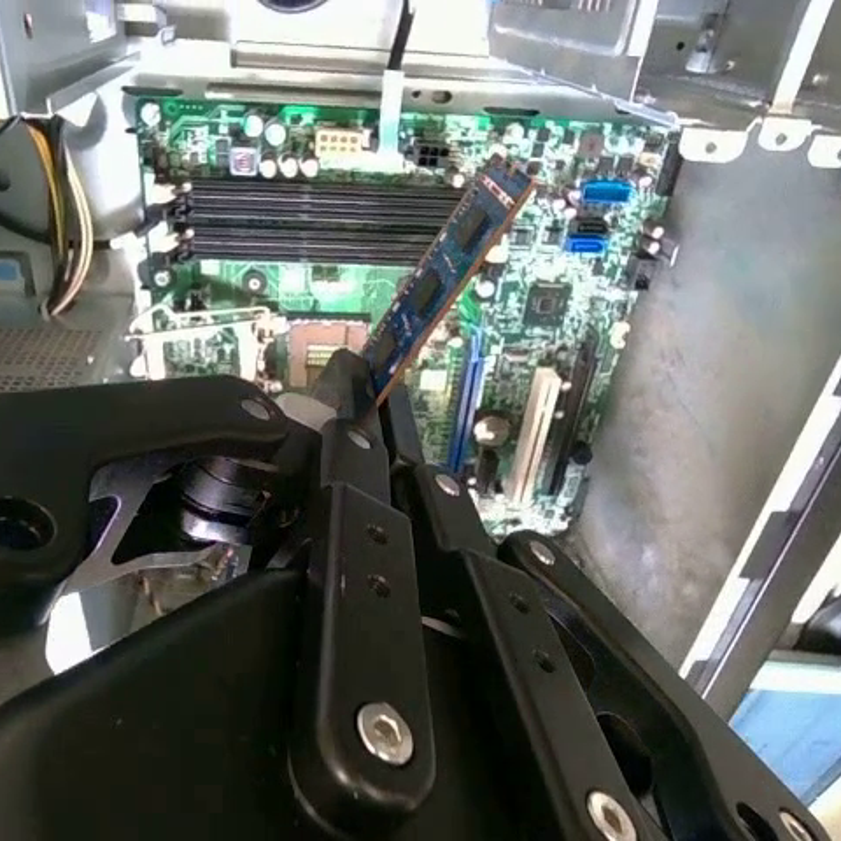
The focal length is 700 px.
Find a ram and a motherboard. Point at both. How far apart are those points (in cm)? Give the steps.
Ram: at (449, 282), depth ~ 14.1 cm
Motherboard: at (545, 298), depth ~ 34.8 cm
Difference in the image plane ~ 9.0 cm
Depth difference = 34.8 - 14.1 = 20.7 cm
Total distance = sqrt(difference in the image plane**2 + depth difference**2) = sqrt(9.0**2 + 20.7**2) = 22.6 cm
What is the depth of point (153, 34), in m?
0.277
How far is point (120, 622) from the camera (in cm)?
31.0
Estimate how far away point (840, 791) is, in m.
0.592
